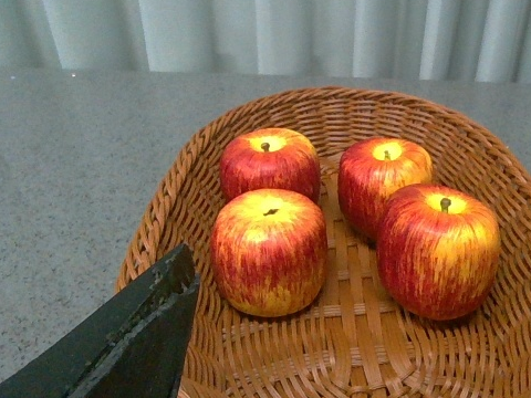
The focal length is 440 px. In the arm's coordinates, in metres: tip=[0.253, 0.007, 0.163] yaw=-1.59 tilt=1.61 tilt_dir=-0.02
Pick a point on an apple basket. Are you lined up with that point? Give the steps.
Apple basket: pixel (352, 355)
Spot straight below the gripper: below the picture
Offset right in the picture ≈ 0.005 m
Offset up in the picture ≈ 0.081 m
Picture right, in the arm's axes = (cos(yaw), sin(yaw)) = (cos(-1.59), sin(-1.59)) = (-0.019, -1.000)
Picture up, in the arm's axes = (-sin(yaw), cos(yaw)) = (1.000, -0.019)
Move = offset right * picture right + offset up * picture up = 0.005 * (-0.019, -1.000) + 0.081 * (1.000, -0.019) = (0.081, -0.007) m
New position = tip + move = (0.253, 0.007) + (0.081, -0.007) = (0.334, 0.000) m
Length of the move = sqrt(0.081^2 + (-0.007)^2) = 0.081 m
Lined up (within 0.02 m)? 0.081 >= 0.02, so no
